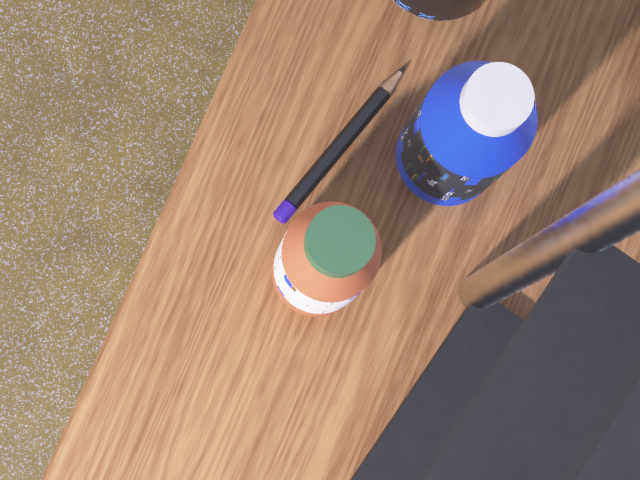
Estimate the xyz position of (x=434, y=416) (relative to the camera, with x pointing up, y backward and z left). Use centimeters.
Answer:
(-8.6, -71.5, -5.6)

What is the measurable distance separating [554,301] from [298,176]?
0.233 metres

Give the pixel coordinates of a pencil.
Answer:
(336, 149)

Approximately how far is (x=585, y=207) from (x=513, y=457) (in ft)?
0.303

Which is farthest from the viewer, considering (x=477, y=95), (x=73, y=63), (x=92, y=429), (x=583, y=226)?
(x=73, y=63)

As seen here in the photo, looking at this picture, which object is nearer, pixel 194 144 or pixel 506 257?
pixel 506 257

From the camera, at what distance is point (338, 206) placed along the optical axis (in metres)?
0.629

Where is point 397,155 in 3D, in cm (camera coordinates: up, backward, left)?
(4.3, -74.0, -3.9)

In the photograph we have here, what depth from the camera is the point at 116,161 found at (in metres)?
1.557

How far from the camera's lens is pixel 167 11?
1588 mm

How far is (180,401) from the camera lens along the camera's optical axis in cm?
71.6

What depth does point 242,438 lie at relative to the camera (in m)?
0.716

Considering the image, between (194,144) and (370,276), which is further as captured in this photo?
(194,144)

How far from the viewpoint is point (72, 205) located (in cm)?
154.5

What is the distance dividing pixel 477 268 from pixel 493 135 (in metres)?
0.122

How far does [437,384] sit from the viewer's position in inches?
28.26

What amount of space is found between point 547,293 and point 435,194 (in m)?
0.195

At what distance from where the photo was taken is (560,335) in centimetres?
53.1
